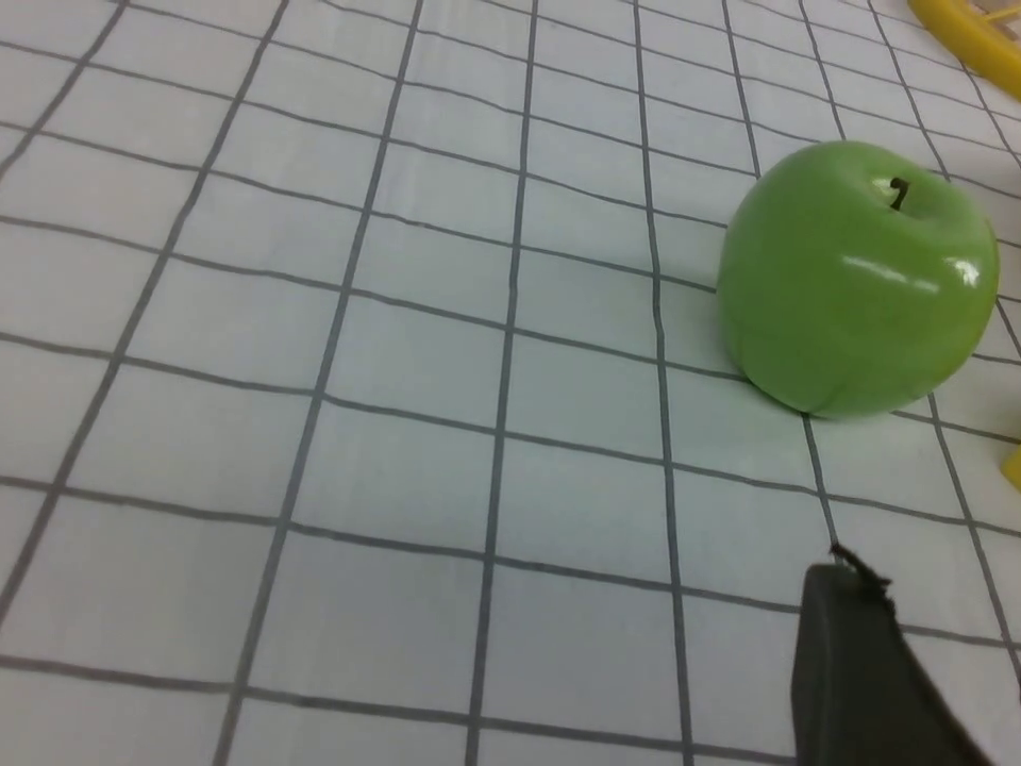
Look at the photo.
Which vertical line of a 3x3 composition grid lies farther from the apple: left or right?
left
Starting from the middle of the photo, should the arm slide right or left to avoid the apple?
left
